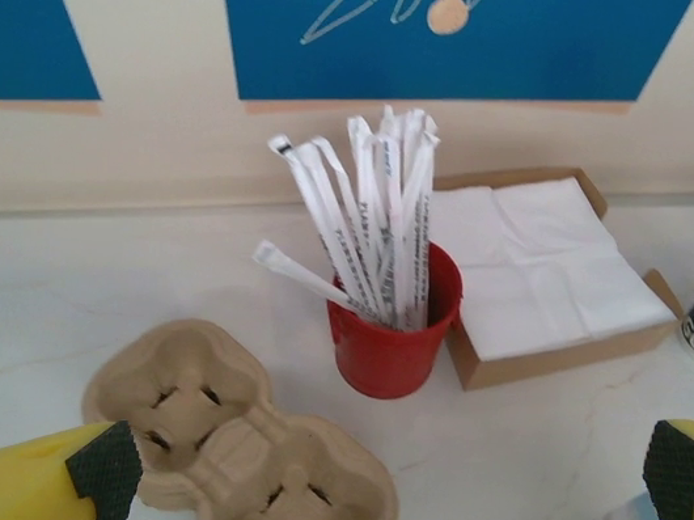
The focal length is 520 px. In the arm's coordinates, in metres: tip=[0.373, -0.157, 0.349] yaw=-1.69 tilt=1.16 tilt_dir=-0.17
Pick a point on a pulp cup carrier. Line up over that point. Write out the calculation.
Pulp cup carrier: at (236, 466)
Going straight down, the gripper lands: below the image
Gap right in the image ~ -0.067 m
Gap up in the image ~ 0.074 m
Image right, in the arm's axes = (cos(yaw), sin(yaw)) = (cos(-1.69), sin(-1.69)) = (-0.119, -0.993)
Image up, in the arm's axes = (-sin(yaw), cos(yaw)) = (0.993, -0.119)
Move = gap right * image right + gap up * image up = -0.067 * (-0.119, -0.993) + 0.074 * (0.993, -0.119) = (0.081, 0.058) m
Goal = tip + move = (0.373, -0.157) + (0.081, 0.058) = (0.454, -0.099) m
Distance to move = sqrt(0.081**2 + 0.058**2) = 0.100 m
Lined up before the move (within 0.02 m)? 0.100 >= 0.02, so no
